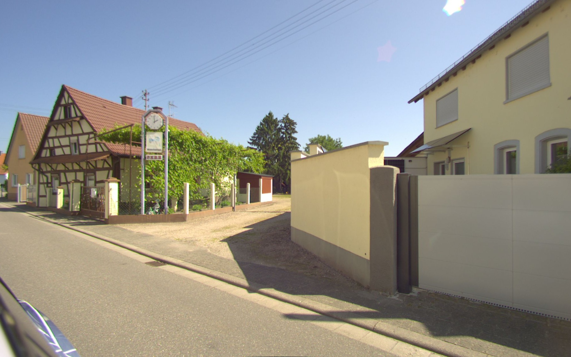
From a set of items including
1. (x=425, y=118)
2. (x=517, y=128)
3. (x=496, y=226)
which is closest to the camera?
(x=496, y=226)

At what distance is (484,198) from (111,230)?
1038cm

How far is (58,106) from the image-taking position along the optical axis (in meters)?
18.1

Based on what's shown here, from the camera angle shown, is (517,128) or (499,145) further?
(499,145)

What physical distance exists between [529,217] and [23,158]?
119ft

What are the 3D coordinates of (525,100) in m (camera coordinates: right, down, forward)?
(6.95, -2.13, 8.43)

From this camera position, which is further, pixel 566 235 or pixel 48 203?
pixel 48 203

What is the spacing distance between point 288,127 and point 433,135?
49996 mm

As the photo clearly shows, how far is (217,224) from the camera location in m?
10.9

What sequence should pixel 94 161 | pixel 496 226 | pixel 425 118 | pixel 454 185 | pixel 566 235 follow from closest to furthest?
pixel 566 235 < pixel 496 226 < pixel 454 185 < pixel 425 118 < pixel 94 161

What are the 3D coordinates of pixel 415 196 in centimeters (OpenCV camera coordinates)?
(183, 25, 406)

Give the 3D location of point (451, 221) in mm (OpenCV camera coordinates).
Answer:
(2162, 544, 3762)

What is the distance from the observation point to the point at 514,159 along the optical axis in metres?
10.1

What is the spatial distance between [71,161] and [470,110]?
20.3m

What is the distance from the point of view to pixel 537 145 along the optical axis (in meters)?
8.04

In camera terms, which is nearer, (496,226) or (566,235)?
(566,235)

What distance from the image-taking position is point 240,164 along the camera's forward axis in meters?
20.6

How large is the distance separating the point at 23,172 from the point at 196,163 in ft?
76.2

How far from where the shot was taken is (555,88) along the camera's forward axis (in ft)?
24.6

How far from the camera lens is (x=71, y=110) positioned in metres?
17.7

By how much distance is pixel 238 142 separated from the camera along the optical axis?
20.9 m

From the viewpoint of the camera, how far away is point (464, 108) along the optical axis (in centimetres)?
1152

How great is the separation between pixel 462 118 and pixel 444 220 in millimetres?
9700
